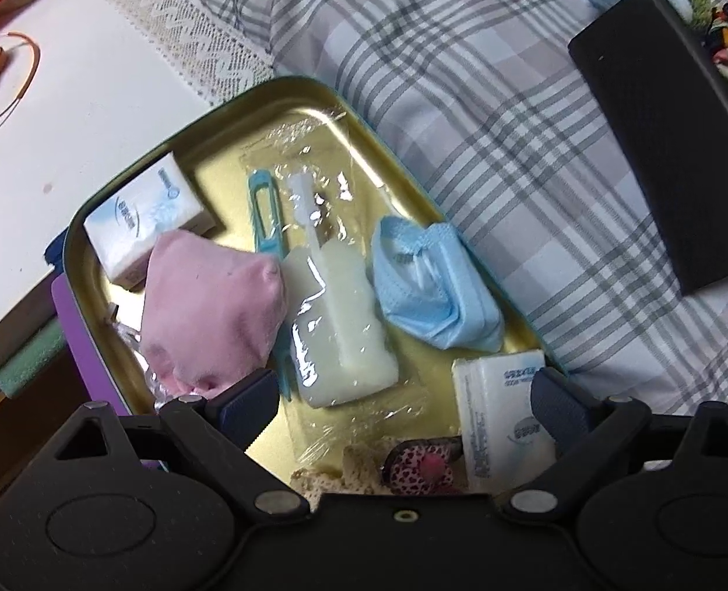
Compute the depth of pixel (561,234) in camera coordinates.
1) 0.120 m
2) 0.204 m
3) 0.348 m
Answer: 2
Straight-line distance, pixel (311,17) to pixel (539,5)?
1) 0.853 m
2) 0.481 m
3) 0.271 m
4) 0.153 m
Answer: 4
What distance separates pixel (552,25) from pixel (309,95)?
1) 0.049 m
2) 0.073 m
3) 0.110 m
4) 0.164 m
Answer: 4
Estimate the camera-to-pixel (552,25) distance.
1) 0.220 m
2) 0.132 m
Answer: 1
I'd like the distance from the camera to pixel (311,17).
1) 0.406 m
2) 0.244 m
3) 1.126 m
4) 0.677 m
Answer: 2
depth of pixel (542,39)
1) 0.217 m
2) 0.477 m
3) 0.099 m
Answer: 1
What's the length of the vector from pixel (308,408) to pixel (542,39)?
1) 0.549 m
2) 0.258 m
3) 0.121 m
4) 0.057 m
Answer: 2
